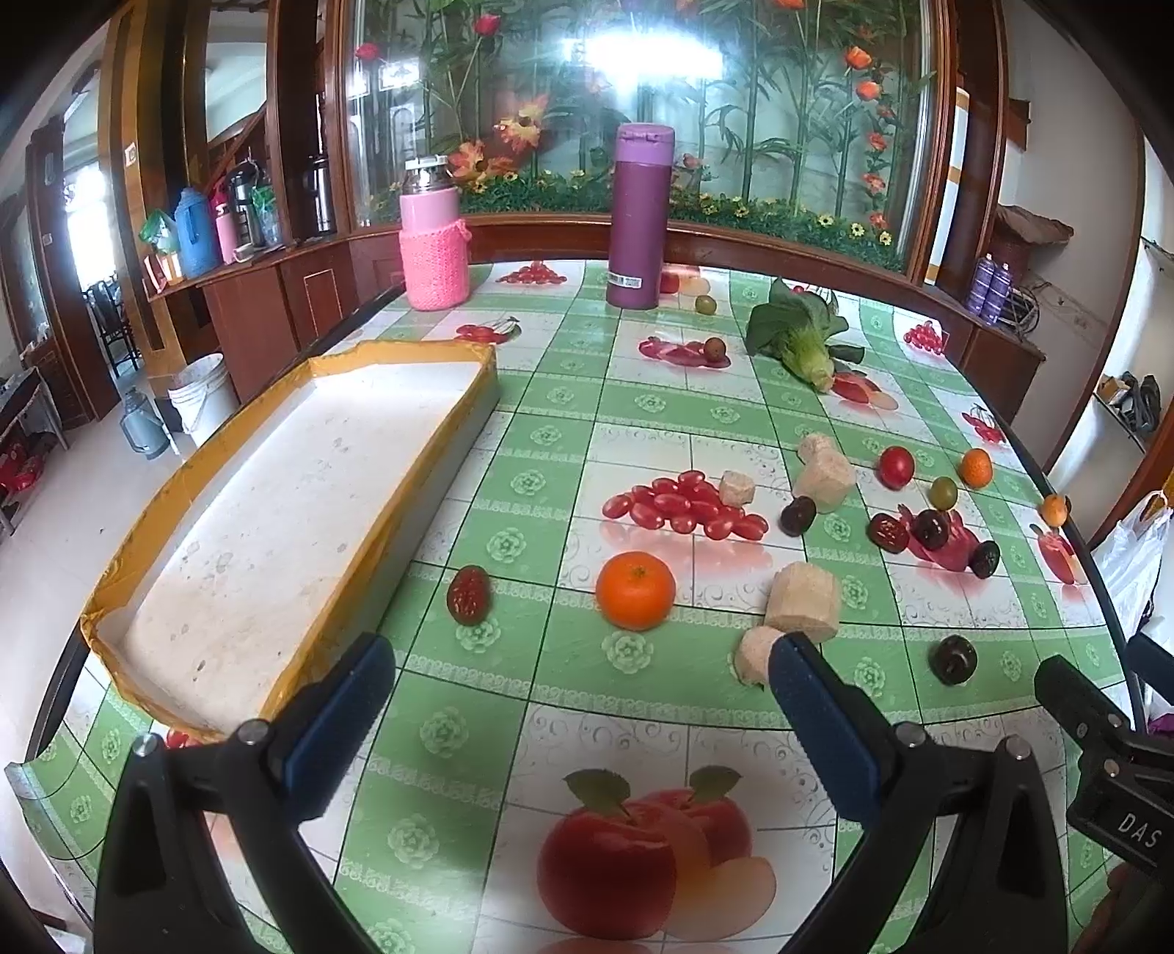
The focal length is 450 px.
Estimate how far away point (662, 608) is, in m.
0.19
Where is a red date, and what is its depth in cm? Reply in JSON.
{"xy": [468, 595], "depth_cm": 19.5}
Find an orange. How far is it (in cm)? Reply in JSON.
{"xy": [635, 591], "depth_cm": 18.6}
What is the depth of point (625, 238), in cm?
42.8
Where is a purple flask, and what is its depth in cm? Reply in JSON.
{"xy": [643, 217], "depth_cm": 40.5}
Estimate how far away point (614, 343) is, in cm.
41.0
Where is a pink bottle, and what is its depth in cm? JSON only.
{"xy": [435, 246], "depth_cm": 41.7}
